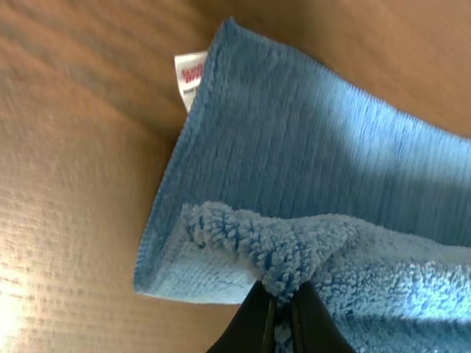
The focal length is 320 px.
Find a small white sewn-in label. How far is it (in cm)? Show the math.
Location: (189, 63)
Opposite edges: (190, 54), (190, 106)
Size in the image = 106 − 54 = 52 px
Real size ≈ 2.6 cm
Depth = focal length × real size / size in the image = 320 × 2.6 / 52 = 16.0 cm
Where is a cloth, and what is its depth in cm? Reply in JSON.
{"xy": [300, 152], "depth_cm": 18.9}
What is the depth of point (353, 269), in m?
0.125
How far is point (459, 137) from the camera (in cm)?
25.8
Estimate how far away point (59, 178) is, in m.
0.136
